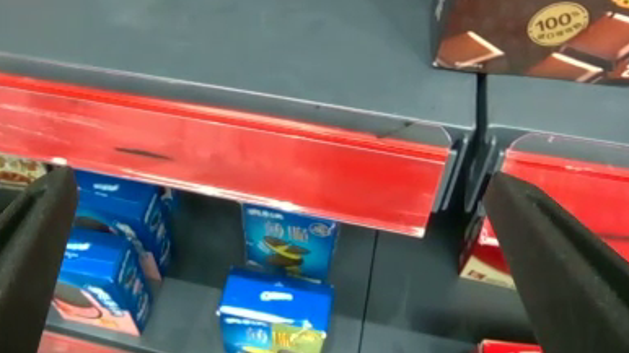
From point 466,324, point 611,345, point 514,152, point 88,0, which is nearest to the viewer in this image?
point 611,345

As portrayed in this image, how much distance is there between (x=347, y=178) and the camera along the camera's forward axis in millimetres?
228

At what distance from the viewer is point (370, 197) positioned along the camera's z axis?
0.760 ft

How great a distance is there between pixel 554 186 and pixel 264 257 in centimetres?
40.9

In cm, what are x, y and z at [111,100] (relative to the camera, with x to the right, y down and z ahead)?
(-8.8, -3.3, 22.4)

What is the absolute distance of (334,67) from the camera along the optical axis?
236 mm

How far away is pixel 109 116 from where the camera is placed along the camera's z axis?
0.745 ft

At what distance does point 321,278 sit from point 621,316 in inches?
20.16

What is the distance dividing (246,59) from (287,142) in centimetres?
4.5

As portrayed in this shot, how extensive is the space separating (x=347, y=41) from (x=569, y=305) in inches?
6.91

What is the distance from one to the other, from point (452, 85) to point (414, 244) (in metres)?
0.440

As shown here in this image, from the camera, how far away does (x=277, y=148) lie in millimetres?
224

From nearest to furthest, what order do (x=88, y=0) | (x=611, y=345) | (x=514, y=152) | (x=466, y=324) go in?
1. (x=611, y=345)
2. (x=514, y=152)
3. (x=88, y=0)
4. (x=466, y=324)

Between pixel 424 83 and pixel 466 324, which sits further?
pixel 466 324

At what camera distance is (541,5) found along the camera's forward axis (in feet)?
0.684

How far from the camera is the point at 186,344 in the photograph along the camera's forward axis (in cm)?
55.6

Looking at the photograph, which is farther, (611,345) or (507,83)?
(507,83)

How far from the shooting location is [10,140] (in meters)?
0.244

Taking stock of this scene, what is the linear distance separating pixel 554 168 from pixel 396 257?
44.0cm

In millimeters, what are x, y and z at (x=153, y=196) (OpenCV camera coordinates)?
(-164, 20, 527)

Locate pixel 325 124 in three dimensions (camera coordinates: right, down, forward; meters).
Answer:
(0.004, -0.021, 0.221)

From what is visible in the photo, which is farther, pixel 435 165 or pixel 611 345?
pixel 435 165

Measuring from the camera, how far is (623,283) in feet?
0.307
